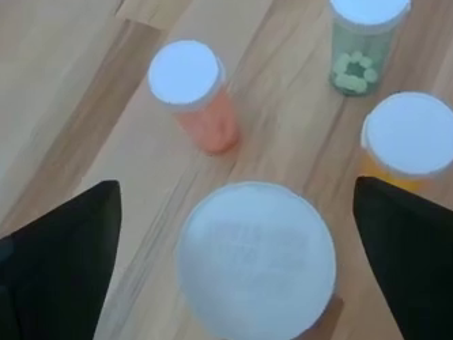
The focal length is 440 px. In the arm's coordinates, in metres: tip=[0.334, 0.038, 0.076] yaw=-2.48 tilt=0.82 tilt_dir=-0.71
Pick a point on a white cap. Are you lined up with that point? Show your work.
White cap: pixel (255, 241)
Going straight down, the gripper lands at: (245, 218)
Error right in the image ≈ 0.003 m
Error up in the image ≈ -0.006 m
Image right, in the arm's axes = (cos(yaw), sin(yaw)) = (cos(-2.48), sin(-2.48)) = (-0.789, -0.614)
Image up, in the arm's axes = (-sin(yaw), cos(yaw)) = (0.614, -0.789)
Move = error right * image right + error up * image up = 0.003 * (-0.789, -0.614) + (-0.006) * (0.614, -0.789) = (-0.006, 0.003) m
Goal = tip + move = (0.334, 0.038) + (-0.006, 0.003) = (0.328, 0.041) m
Length of the move = sqrt((-0.006)^2 + 0.003^2) = 0.007 m
Lined up (within 0.02 m)? 0.007 < 0.02, so yes
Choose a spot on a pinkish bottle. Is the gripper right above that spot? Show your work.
Pinkish bottle: pixel (185, 70)
Going straight down, the gripper lands at: (245, 218)
Error right in the image ≈ -0.019 m
Error up in the image ≈ 0.055 m
Image right, in the arm's axes = (cos(yaw), sin(yaw)) = (cos(-2.48), sin(-2.48)) = (-0.789, -0.614)
Image up, in the arm's axes = (-sin(yaw), cos(yaw)) = (0.614, -0.789)
Move = error right * image right + error up * image up = -0.019 * (-0.789, -0.614) + 0.055 * (0.614, -0.789) = (0.049, -0.032) m
Goal = tip + move = (0.334, 0.038) + (0.049, -0.032) = (0.383, 0.006) m
Length of the move = sqrt(0.049^2 + (-0.032)^2) = 0.059 m
Lined up (within 0.02 m)? 0.059 >= 0.02, so no
